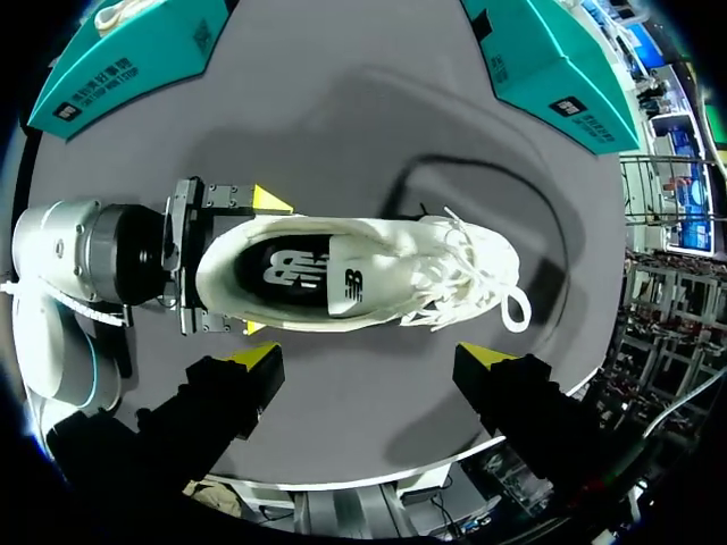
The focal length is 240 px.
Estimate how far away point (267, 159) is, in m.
0.211
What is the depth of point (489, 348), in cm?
29.6
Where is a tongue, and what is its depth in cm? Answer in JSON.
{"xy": [369, 281], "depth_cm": 15.7}
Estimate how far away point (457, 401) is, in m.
0.297
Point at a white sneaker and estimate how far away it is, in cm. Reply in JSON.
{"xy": [299, 273], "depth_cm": 19.0}
